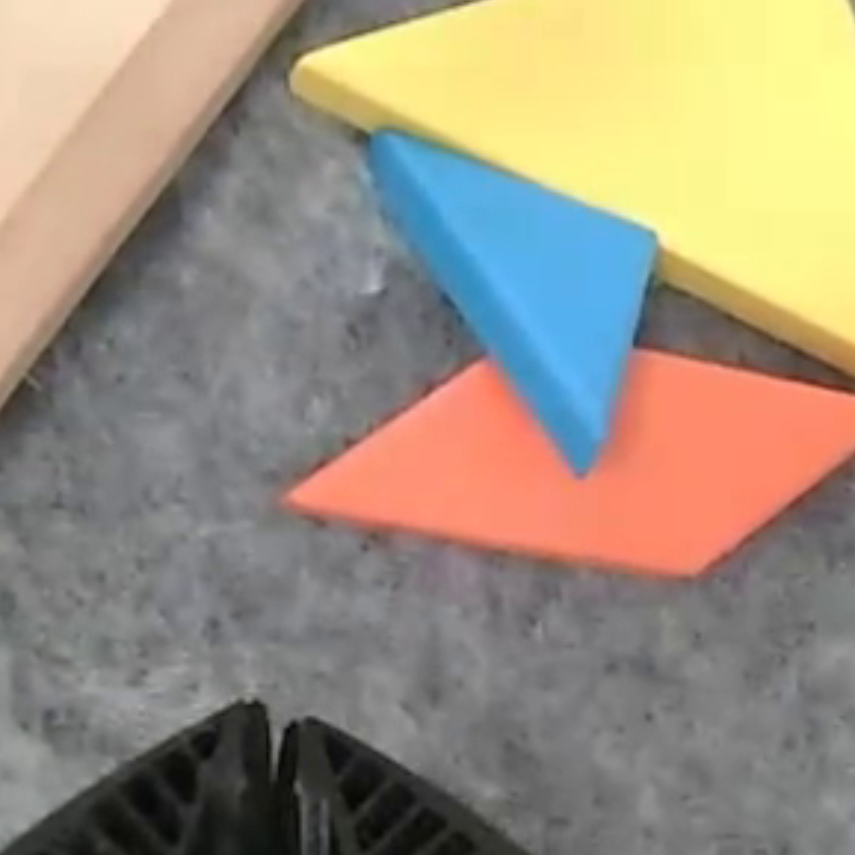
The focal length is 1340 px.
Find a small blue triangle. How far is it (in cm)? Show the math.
Position in the image: (542, 273)
Edges: (462, 316), (605, 210)
Span in the image = √((605 - 462)² + (316 - 210)²) = 178 px
True span ≈ 2.1 cm
Distance = focal length · true span / span in the image = 1340 · 2.1 / 178 = 15.8 cm
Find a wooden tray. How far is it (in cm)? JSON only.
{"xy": [116, 158], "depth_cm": 14.6}
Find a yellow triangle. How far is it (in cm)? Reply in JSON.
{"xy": [735, 125], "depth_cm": 15.8}
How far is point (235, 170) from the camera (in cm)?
15.6
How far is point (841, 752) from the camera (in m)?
0.162
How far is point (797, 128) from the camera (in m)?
0.160
